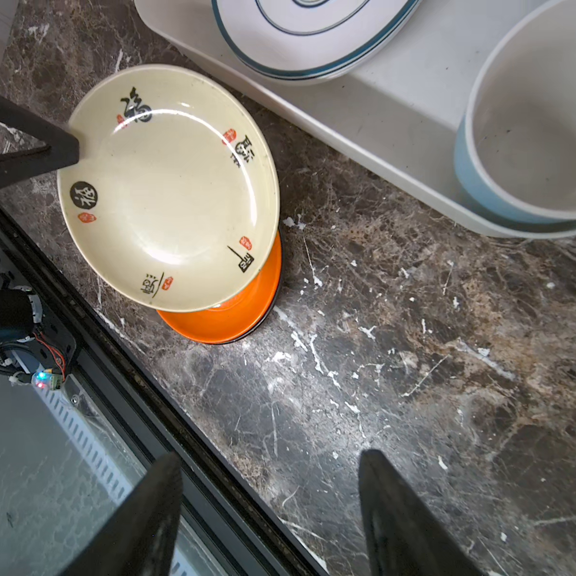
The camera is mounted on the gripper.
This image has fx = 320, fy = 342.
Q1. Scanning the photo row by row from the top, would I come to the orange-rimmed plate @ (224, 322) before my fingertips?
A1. Yes.

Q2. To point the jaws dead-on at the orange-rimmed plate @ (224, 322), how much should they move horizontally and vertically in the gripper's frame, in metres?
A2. Go 0.040 metres to the left and 0.076 metres down.

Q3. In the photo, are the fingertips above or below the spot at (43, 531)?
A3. In the photo, the fingertips are above the spot at (43, 531).

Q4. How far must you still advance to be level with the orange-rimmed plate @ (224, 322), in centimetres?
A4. 19.1 centimetres along the approach axis.

